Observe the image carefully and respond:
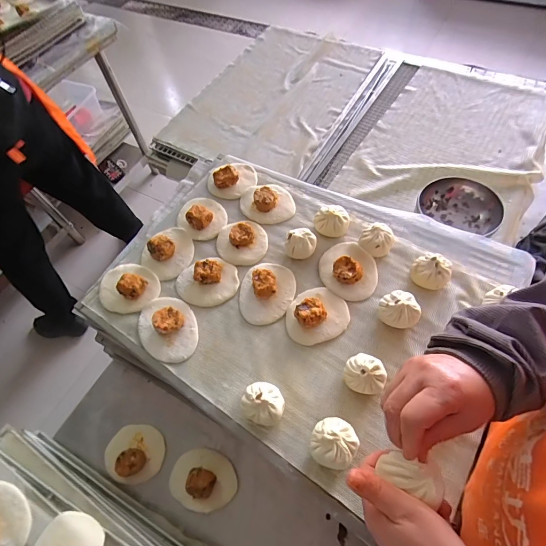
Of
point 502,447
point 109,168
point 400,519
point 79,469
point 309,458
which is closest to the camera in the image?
point 400,519

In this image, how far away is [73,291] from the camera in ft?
5.222

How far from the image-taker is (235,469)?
0.547m

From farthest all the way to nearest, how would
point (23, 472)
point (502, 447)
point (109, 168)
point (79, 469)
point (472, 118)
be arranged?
point (109, 168), point (472, 118), point (79, 469), point (23, 472), point (502, 447)

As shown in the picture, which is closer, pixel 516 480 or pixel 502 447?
pixel 516 480

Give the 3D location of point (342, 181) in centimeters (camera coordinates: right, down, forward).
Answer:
(15.3, -20.2, 75.2)

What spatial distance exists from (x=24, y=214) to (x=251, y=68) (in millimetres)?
816

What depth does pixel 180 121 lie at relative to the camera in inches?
35.21

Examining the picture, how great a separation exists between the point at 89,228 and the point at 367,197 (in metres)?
1.509

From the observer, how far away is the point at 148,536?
0.469 metres

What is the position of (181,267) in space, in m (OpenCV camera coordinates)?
(-0.156, -0.009, 0.583)

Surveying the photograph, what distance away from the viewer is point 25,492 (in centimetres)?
46.0

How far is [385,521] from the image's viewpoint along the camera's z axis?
0.898ft

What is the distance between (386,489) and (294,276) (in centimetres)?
33.1

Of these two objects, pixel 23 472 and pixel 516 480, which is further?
pixel 23 472

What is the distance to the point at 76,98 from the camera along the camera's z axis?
2002mm

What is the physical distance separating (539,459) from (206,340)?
0.404 metres

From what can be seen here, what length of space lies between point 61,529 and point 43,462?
4.28 inches

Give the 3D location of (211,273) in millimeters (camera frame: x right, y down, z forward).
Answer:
(-98, 0, 545)

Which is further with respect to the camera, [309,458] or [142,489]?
[142,489]

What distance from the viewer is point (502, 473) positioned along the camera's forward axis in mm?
312

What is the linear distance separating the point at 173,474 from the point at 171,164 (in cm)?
67.8

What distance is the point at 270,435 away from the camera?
44.6cm
